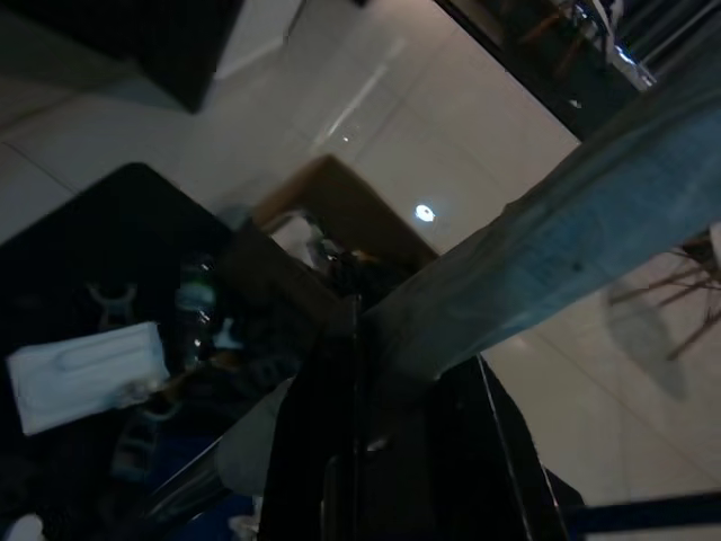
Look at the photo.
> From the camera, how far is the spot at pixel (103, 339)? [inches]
22.2 in
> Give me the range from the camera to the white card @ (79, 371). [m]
0.541 m
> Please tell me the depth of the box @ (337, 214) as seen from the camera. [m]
0.884 m
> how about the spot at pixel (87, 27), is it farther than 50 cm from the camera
yes
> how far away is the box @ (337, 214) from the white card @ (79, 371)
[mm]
514 mm
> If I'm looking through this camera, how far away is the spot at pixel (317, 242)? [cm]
85.6 cm
